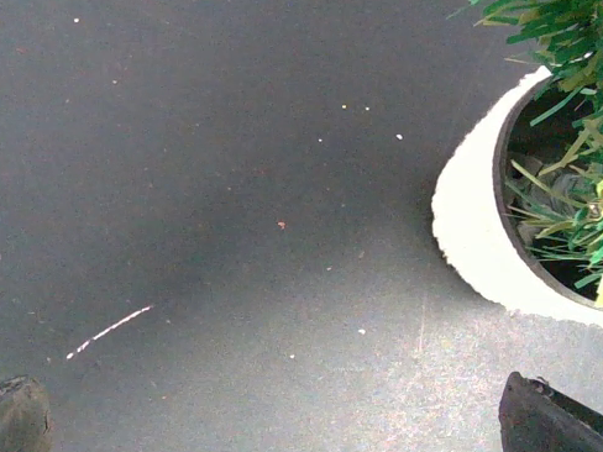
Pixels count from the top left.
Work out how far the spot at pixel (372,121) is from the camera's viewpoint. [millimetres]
248

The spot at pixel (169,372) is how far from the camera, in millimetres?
208

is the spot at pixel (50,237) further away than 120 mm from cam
Yes

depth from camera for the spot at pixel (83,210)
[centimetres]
21.3

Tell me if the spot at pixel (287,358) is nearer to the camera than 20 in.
Yes

